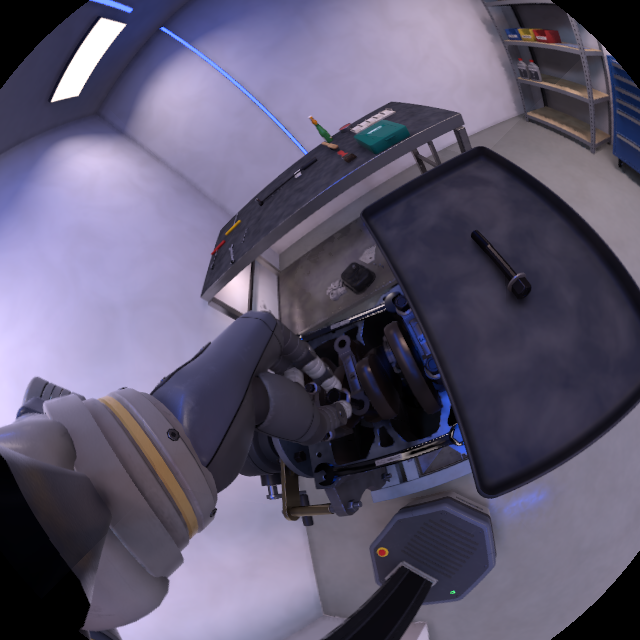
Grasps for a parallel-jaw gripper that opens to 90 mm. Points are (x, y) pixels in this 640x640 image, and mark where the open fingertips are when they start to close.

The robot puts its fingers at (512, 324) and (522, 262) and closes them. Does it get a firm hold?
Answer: No

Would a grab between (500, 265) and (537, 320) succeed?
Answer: Yes

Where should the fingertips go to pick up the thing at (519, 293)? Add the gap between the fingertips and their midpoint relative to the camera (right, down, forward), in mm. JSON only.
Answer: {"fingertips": [[507, 273], [532, 309]], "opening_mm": 36, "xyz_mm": [155, -23, 137]}

